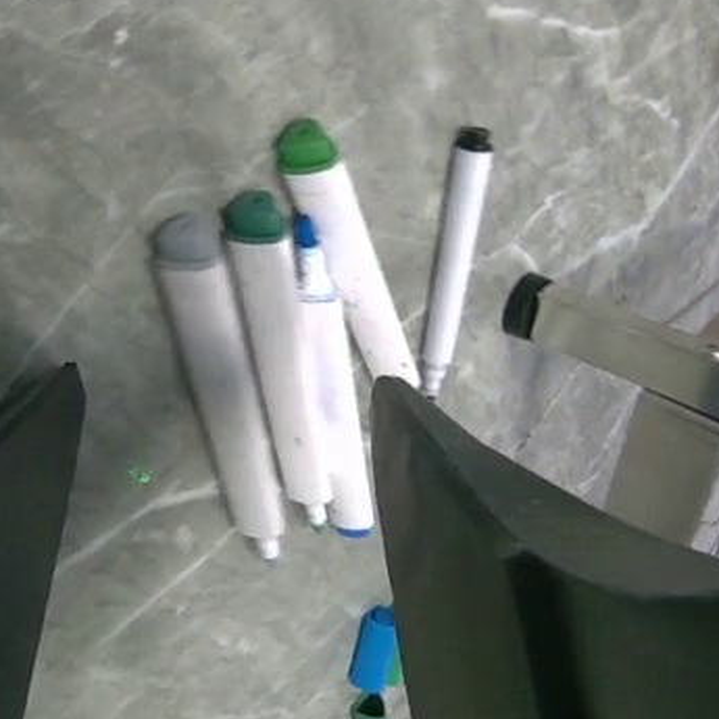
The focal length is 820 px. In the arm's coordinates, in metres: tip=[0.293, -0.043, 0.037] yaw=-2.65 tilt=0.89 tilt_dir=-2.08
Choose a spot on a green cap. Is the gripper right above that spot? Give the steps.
Green cap: at (309, 151)
Going straight down, the gripper lands at: (134, 339)
Error right in the picture ≈ 0.039 m
Error up in the picture ≈ 0.033 m
Picture right, in the arm's axes = (cos(yaw), sin(yaw)) = (cos(-2.65), sin(-2.65)) = (-0.882, -0.472)
Picture up, in the arm's axes = (-sin(yaw), cos(yaw)) = (0.472, -0.882)
Move = error right * picture right + error up * picture up = 0.039 * (-0.882, -0.472) + 0.033 * (0.472, -0.882) = (-0.019, -0.048) m
Target = tip + move = (0.293, -0.043) + (-0.019, -0.048) = (0.274, -0.091) m
Distance to move = sqrt((-0.019)^2 + (-0.048)^2) = 0.052 m
Lined up (within 0.02 m)? 0.052 >= 0.02, so no
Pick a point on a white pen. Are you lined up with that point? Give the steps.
White pen: at (472, 161)
Going straight down, the gripper lands at: (134, 339)
Error right in the picture ≈ 0.106 m
Error up in the picture ≈ 0.017 m
Picture right, in the arm's axes = (cos(yaw), sin(yaw)) = (cos(-2.65), sin(-2.65)) = (-0.882, -0.472)
Picture up, in the arm's axes = (-sin(yaw), cos(yaw)) = (0.472, -0.882)
Move = error right * picture right + error up * picture up = 0.106 * (-0.882, -0.472) + 0.017 * (0.472, -0.882) = (-0.085, -0.065) m
Target = tip + move = (0.293, -0.043) + (-0.085, -0.065) = (0.208, -0.108) m
Distance to move = sqrt((-0.085)^2 + (-0.065)^2) = 0.107 m
Lined up (within 0.02 m)? 0.107 >= 0.02, so no
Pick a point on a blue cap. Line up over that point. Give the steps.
Blue cap: at (305, 226)
Going straight down, the gripper lands at: (134, 339)
Error right in the picture ≈ 0.042 m
Error up in the picture ≈ 0.015 m
Picture right, in the arm's axes = (cos(yaw), sin(yaw)) = (cos(-2.65), sin(-2.65)) = (-0.882, -0.472)
Picture up, in the arm's axes = (-sin(yaw), cos(yaw)) = (0.472, -0.882)
Move = error right * picture right + error up * picture up = 0.042 * (-0.882, -0.472) + 0.015 * (0.472, -0.882) = (-0.030, -0.033) m
Target = tip + move = (0.293, -0.043) + (-0.030, -0.033) = (0.263, -0.076) m
Distance to move = sqrt((-0.030)^2 + (-0.033)^2) = 0.045 m
Lined up already (within 0.02 m)? 0.045 >= 0.02, so no
